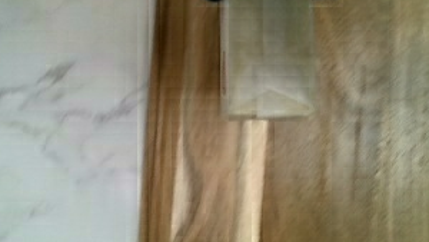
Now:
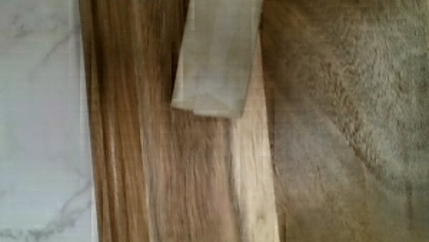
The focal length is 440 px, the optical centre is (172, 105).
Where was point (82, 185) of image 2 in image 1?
[139, 85]
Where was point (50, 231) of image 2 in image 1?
[111, 116]
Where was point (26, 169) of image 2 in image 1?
[101, 69]
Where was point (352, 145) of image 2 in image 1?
[328, 77]
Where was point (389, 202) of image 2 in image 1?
[346, 119]
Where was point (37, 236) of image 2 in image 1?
[102, 118]
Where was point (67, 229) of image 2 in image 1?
[124, 114]
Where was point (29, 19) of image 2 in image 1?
out of view
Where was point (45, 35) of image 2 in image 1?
out of view
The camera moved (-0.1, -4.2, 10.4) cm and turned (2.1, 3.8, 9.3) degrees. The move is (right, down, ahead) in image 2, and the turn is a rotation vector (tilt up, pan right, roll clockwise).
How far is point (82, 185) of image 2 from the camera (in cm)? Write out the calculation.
In image 1: (139, 85)
Lens distortion: small
With the camera's turn undone = (139, 85) rotated by (-2.1, -3.8, -9.3) degrees = (108, 109)
Parallax in y = 109 − 185 = -76 px
Pixels from centre = 109 − 105 = 4 px
Depth = (focal length × move down − pixels from centre × move ahead) ÷ parallax = (440 × (-4.2) − 4 × 10.4) ÷ (-76) = (-1848 − 41.6) ÷ (-76) = -1889.6 ÷ (-76) = 24.9 cm
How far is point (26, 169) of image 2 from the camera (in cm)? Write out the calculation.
In image 1: (101, 69)
Lens distortion: small
With the camera's turn undone = (101, 69) rotated by (-2.1, -3.8, -9.3) degrees = (67, 99)
Parallax in y = 99 − 169 = -70 px
Pixels from centre = 99 − 105 = -6 px
Depth = (focal length × move down − pixels from centre × move ahead) ÷ parallax = (440 × (-4.2) − (-6) × 10.4) ÷ (-70) = (-1848 − (-62.4)) ÷ (-70) = -1785.6 ÷ (-70) = 25.5 cm
